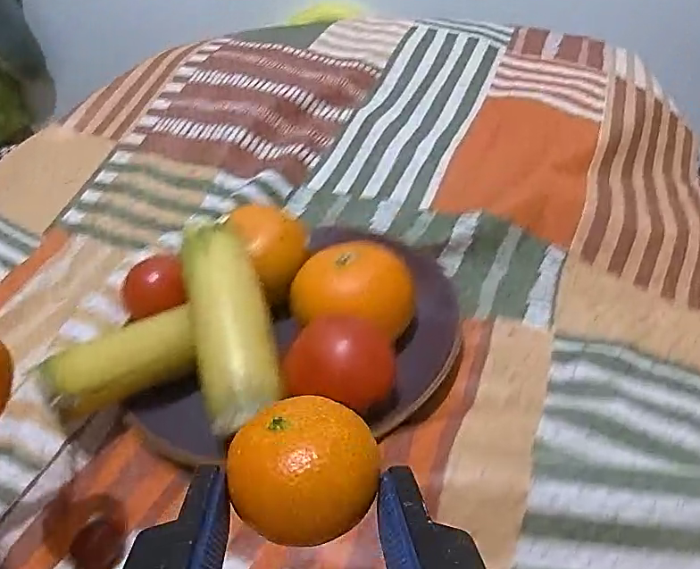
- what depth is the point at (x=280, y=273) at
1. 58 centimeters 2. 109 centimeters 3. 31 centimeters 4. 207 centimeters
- 3.
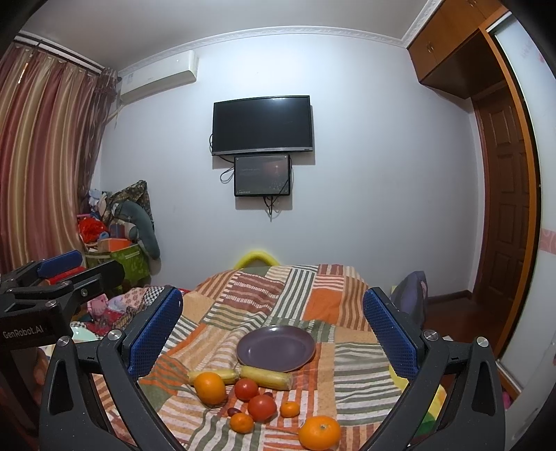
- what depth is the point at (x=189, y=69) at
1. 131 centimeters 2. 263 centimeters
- 1.
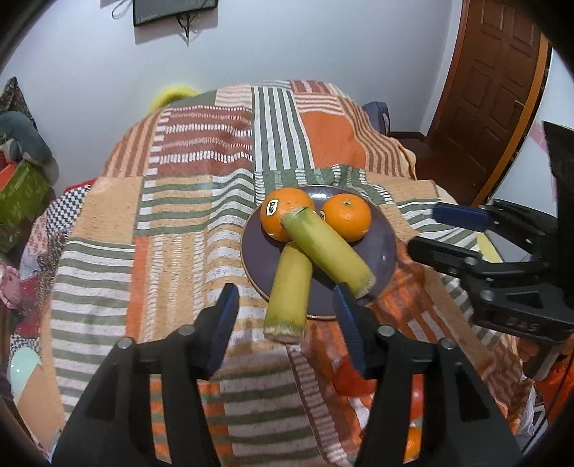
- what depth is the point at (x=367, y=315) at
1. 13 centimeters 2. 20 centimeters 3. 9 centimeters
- 3.
